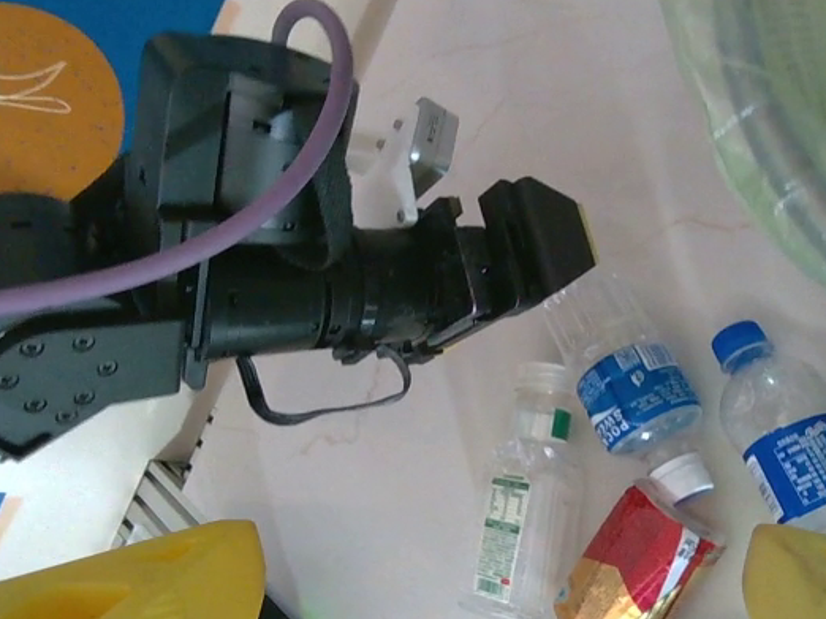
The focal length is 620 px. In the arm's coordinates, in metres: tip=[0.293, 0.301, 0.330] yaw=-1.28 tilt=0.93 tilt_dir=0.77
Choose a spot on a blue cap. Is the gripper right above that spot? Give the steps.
Blue cap: at (742, 334)
Going straight down, the gripper lands at: (790, 546)
Error right in the image ≈ -0.005 m
Error up in the image ≈ 0.114 m
Image right, in the arm's axes = (cos(yaw), sin(yaw)) = (cos(-1.28), sin(-1.28)) = (0.287, -0.958)
Image up, in the arm's axes = (-sin(yaw), cos(yaw)) = (0.958, 0.287)
Move = error right × image right + error up × image up = -0.005 × (0.287, -0.958) + 0.114 × (0.958, 0.287) = (0.108, 0.038) m
New position = tip + move = (0.293, 0.301) + (0.108, 0.038) = (0.401, 0.339) m
Length of the move = √(0.108² + 0.038²) = 0.114 m
Lined up (within 0.02 m)? 0.114 ≥ 0.02, so no
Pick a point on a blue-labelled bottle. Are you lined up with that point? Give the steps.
Blue-labelled bottle: at (633, 390)
Going straight down, the gripper lands at: (790, 546)
Error right in the image ≈ -0.063 m
Error up in the image ≈ 0.083 m
Image right, in the arm's axes = (cos(yaw), sin(yaw)) = (cos(-1.28), sin(-1.28)) = (0.287, -0.958)
Image up, in the arm's axes = (-sin(yaw), cos(yaw)) = (0.958, 0.287)
Move = error right × image right + error up × image up = -0.063 × (0.287, -0.958) + 0.083 × (0.958, 0.287) = (0.061, 0.084) m
New position = tip + move = (0.293, 0.301) + (0.061, 0.084) = (0.354, 0.385) m
Length of the move = √(0.061² + 0.084²) = 0.104 m
Lined up (within 0.02 m)? 0.104 ≥ 0.02, so no
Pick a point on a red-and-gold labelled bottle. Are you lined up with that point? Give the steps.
Red-and-gold labelled bottle: at (647, 553)
Going straight down, the gripper lands at: (790, 546)
Error right in the image ≈ -0.063 m
Error up in the image ≈ -0.004 m
Image right, in the arm's axes = (cos(yaw), sin(yaw)) = (cos(-1.28), sin(-1.28)) = (0.287, -0.958)
Image up, in the arm's axes = (-sin(yaw), cos(yaw)) = (0.958, 0.287)
Move = error right × image right + error up × image up = -0.063 × (0.287, -0.958) + (-0.004) × (0.958, 0.287) = (-0.022, 0.059) m
New position = tip + move = (0.293, 0.301) + (-0.022, 0.059) = (0.271, 0.360) m
Length of the move = √((-0.022)² + 0.059²) = 0.063 m
Lined up (within 0.02 m)? 0.063 ≥ 0.02, so no
